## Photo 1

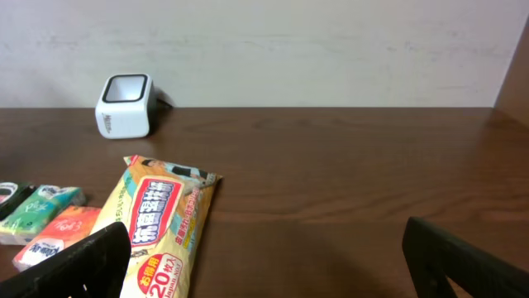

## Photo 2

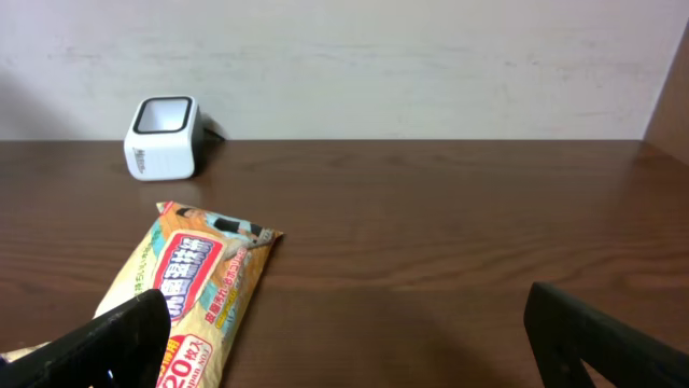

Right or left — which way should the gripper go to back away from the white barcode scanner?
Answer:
right
